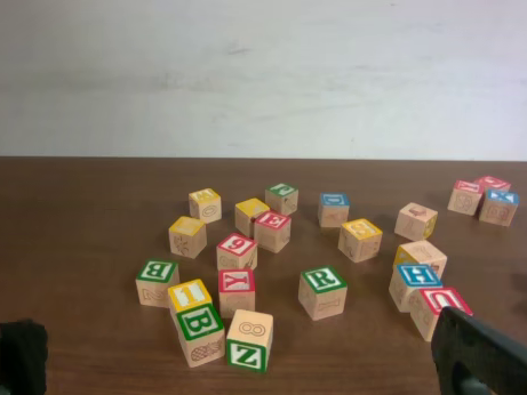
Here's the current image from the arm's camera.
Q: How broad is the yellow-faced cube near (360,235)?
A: 40 millimeters
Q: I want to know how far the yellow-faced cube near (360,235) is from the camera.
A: 372 millimeters
